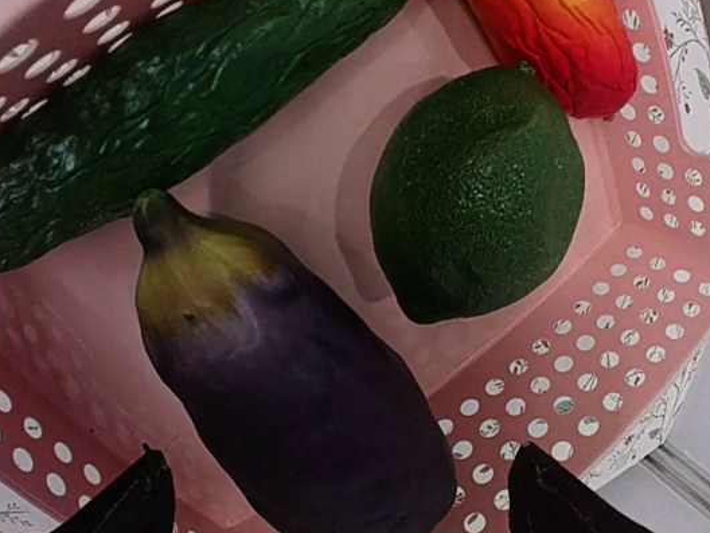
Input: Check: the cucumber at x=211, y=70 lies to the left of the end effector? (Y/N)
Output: Y
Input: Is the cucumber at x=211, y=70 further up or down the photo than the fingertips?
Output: up
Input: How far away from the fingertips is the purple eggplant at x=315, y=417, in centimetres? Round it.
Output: 2 centimetres
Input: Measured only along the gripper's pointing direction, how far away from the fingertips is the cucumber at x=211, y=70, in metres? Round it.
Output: 0.04 metres
